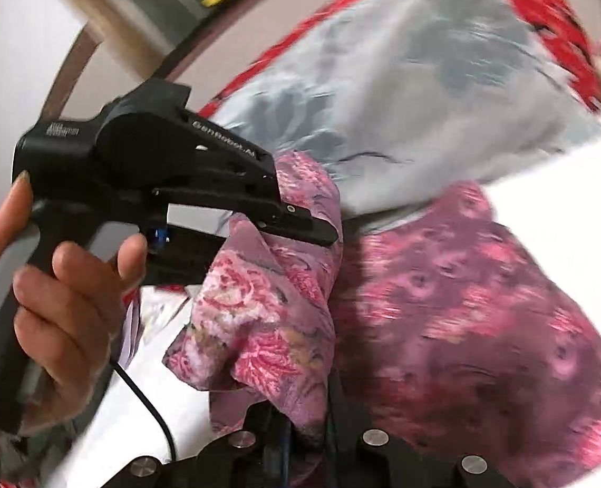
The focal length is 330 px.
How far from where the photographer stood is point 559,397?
0.355 feet

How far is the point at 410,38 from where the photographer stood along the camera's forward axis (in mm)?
283

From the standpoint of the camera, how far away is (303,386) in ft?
0.280

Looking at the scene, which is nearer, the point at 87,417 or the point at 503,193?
the point at 503,193

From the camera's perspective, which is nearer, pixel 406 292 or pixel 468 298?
pixel 468 298

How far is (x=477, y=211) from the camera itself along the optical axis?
0.822ft

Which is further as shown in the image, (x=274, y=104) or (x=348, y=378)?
(x=274, y=104)

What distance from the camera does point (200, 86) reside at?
74.2 cm

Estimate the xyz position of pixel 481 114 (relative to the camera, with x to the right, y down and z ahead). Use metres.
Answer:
(0.186, -0.142, 0.281)

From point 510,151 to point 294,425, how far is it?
33.9 centimetres

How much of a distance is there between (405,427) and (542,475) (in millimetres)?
83

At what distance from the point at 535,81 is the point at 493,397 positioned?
0.321m

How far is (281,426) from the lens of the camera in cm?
8.2

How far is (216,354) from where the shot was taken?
0.093m

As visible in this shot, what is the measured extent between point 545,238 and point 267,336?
0.229m

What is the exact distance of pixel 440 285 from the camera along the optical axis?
0.217m

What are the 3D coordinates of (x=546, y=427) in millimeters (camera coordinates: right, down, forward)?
(119, 81, 101)
